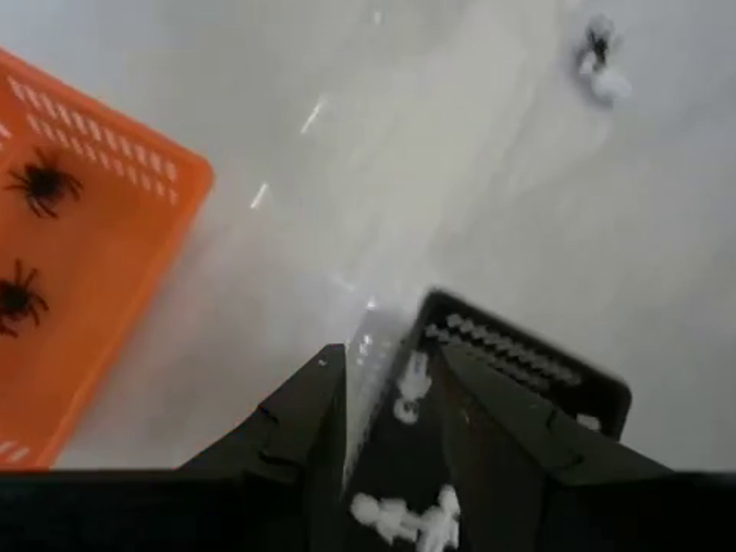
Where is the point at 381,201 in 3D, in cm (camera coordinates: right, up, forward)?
(0.7, 4.1, 27.5)

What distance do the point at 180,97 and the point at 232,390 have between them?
15.3cm

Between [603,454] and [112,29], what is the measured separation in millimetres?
290

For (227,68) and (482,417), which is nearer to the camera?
(482,417)

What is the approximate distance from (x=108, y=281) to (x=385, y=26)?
208 millimetres

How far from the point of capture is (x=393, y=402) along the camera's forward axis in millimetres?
251

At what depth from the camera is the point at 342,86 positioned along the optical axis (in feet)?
0.915

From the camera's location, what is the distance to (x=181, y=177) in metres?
0.209

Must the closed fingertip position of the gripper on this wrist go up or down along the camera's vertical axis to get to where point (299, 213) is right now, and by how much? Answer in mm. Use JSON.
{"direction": "up", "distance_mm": 53}

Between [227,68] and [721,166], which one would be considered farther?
[721,166]

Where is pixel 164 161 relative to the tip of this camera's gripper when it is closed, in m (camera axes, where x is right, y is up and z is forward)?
(-0.091, 0.068, 0.095)

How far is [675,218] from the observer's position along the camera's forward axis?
12.76 inches

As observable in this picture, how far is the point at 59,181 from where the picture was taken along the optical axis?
22.8 centimetres

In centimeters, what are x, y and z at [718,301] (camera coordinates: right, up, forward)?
(22.4, -1.6, 32.4)

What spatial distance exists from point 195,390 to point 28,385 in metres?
0.073

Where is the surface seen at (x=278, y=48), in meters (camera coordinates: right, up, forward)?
(-0.050, 0.125, 0.272)

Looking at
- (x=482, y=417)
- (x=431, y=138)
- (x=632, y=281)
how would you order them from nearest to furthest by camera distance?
(x=482, y=417), (x=431, y=138), (x=632, y=281)

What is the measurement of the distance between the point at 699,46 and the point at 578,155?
13.4cm

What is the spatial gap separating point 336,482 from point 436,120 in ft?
0.805

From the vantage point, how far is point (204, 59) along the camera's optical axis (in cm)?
26.1

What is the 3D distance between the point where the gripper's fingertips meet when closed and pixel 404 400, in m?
0.148

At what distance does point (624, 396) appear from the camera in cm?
23.3

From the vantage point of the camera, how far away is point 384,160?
0.279 metres

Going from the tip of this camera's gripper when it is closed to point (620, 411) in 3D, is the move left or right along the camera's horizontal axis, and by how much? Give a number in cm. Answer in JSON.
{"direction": "right", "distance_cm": 11.1}

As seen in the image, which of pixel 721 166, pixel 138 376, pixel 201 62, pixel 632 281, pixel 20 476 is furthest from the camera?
pixel 721 166

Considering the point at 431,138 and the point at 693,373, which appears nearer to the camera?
the point at 431,138

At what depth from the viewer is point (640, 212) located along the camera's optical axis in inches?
12.51
